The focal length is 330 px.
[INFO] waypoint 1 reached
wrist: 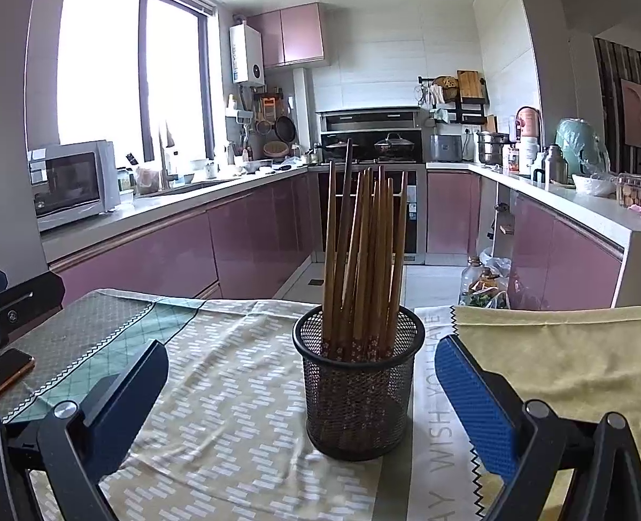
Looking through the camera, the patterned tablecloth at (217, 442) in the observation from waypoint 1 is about 0.23 m away.
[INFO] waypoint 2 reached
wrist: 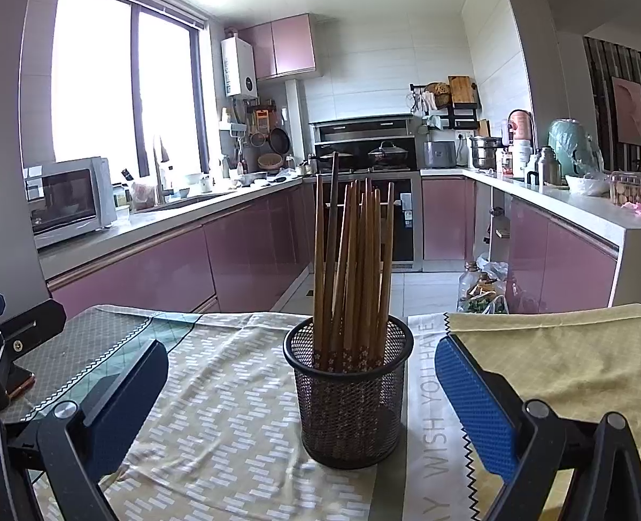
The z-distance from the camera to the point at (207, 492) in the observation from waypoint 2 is 0.19 m.
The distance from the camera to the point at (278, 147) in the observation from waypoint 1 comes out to 2.80 m.
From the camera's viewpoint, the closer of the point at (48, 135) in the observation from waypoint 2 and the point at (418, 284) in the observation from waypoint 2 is the point at (48, 135) in the observation from waypoint 2.
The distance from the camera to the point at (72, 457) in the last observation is 0.05 m.
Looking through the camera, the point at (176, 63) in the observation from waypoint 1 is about 1.86 m away.
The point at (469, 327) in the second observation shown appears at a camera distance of 0.37 m.
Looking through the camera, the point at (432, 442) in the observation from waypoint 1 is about 0.22 m away.
